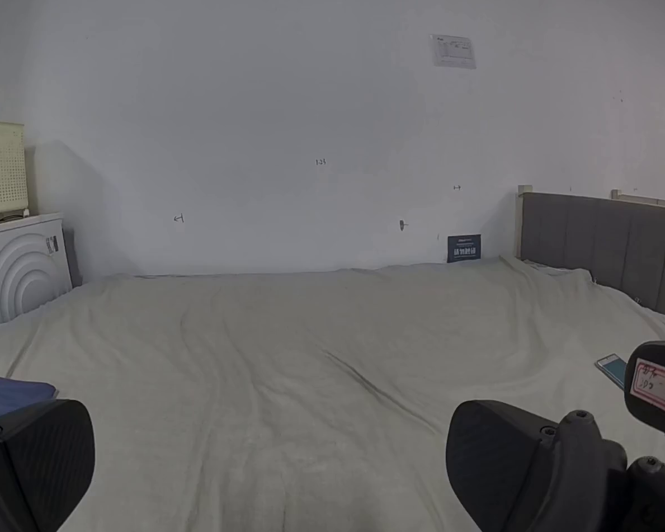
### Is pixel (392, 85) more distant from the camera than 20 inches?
yes

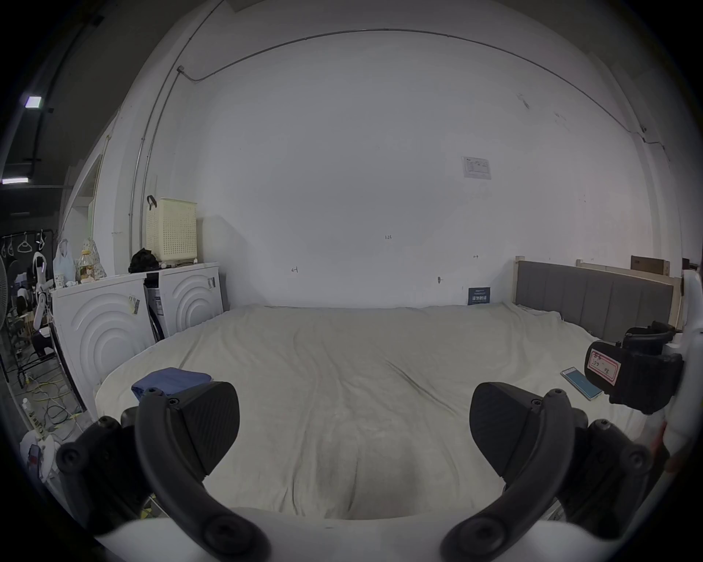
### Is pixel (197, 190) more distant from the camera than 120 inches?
no

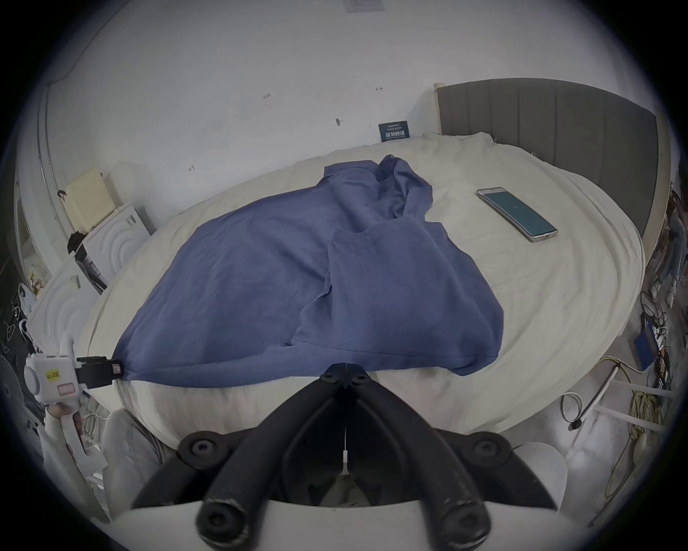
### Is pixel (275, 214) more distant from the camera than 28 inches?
no

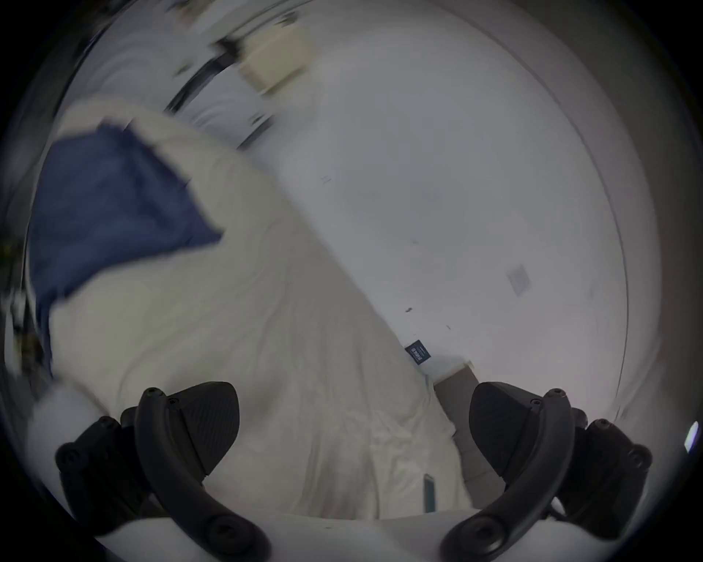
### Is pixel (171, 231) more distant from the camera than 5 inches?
yes

